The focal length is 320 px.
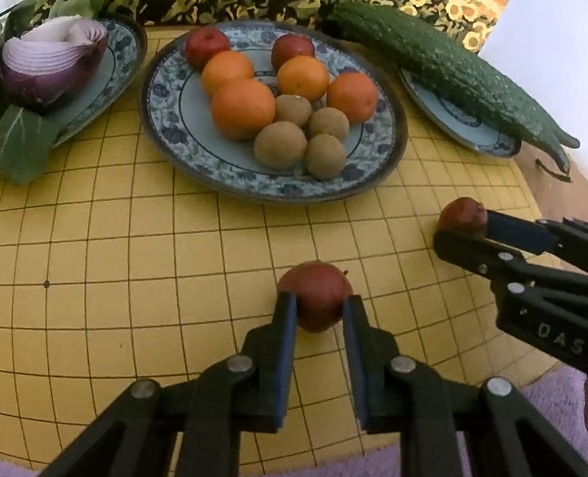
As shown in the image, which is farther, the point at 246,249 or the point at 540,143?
the point at 540,143

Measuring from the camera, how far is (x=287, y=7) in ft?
0.76

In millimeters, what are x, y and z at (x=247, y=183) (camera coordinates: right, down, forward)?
(-23, -27, 156)

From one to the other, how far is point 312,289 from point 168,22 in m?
0.27

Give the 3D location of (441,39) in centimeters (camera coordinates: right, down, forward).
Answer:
(12.8, -17.5, 21.5)

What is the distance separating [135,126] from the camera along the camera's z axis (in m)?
0.17

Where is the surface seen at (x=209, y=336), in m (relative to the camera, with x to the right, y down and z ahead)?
(-0.038, 0.044, 0.134)

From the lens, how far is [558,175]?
24.6 cm

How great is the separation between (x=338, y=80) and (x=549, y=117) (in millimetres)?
258

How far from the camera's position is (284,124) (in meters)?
0.15

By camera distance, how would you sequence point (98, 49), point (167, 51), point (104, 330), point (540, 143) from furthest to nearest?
point (540, 143) > point (167, 51) > point (98, 49) > point (104, 330)

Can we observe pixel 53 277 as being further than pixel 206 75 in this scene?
No

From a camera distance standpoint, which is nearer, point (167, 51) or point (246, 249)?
point (246, 249)

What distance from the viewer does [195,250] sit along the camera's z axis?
14.9cm

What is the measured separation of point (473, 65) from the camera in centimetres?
20.9

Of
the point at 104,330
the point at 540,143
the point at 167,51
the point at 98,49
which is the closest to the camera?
the point at 104,330

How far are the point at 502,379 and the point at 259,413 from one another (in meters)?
0.06

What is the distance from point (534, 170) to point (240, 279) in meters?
0.33

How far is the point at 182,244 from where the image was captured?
0.15 metres

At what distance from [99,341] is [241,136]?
126 mm

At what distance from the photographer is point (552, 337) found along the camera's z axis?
0.266 feet

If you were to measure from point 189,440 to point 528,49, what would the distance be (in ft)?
1.55

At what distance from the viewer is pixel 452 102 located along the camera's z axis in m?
0.25
